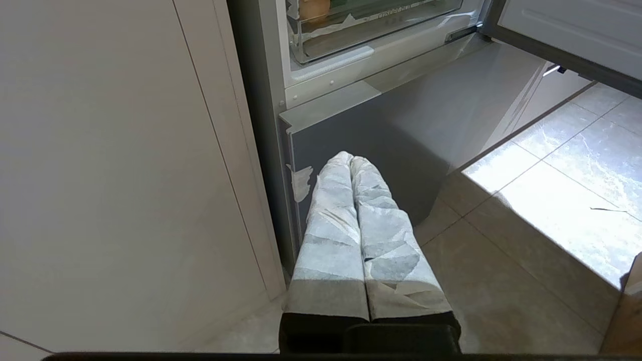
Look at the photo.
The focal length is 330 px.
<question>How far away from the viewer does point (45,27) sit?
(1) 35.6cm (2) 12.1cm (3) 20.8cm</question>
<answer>1</answer>
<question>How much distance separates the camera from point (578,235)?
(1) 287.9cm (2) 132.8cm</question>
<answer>2</answer>
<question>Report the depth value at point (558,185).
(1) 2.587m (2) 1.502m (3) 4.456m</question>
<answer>2</answer>
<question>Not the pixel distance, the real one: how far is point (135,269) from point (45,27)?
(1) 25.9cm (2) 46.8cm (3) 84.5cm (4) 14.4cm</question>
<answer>2</answer>
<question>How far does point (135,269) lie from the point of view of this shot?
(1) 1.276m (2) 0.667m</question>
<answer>2</answer>
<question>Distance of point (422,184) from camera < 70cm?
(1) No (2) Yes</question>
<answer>1</answer>
